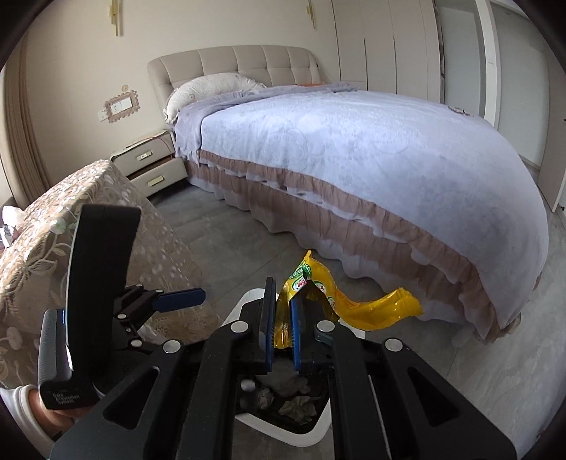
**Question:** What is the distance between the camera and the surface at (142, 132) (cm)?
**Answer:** 132.2

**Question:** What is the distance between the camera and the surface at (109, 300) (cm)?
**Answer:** 6.4

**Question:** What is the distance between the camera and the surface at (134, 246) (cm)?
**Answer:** 30.5

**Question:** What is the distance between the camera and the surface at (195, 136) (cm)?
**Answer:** 99.0

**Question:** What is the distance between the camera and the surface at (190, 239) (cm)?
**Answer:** 96.7

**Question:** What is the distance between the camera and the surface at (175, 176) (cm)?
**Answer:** 125.4

